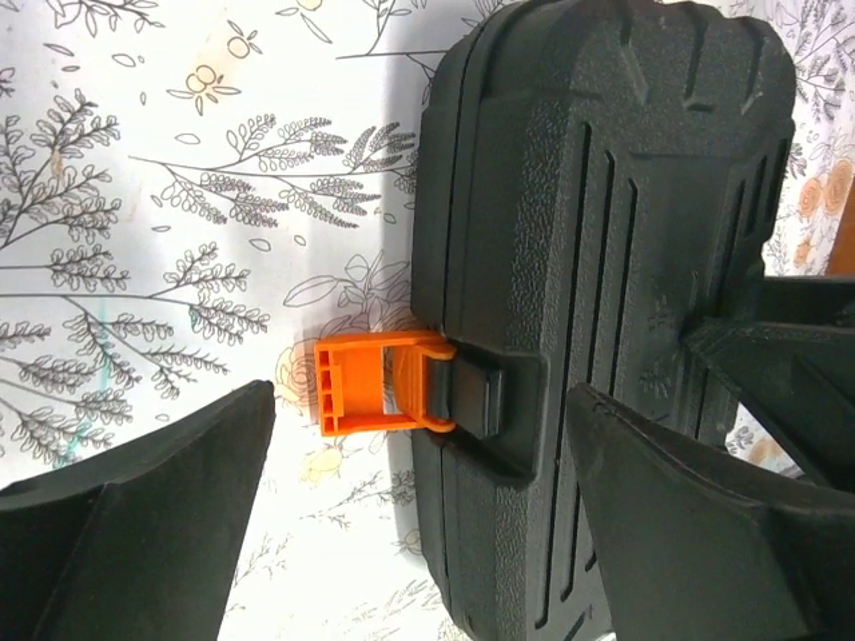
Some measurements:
If the end effector travels 2 inches straight along where it's pointed, does it stop short of the orange latch at (x=349, y=361)?
(1) Yes (2) No
(2)
If the end effector travels 5 inches straight along where it's pointed, does it stop short of the black case at (x=607, y=139)?
(1) No (2) Yes
(1)
To grab the orange latch at (x=349, y=361), do I steer left or right?
(1) right (2) left
(2)
Would you need to slide right to line up with the black case at (x=607, y=139)?
(1) Yes (2) No
(1)
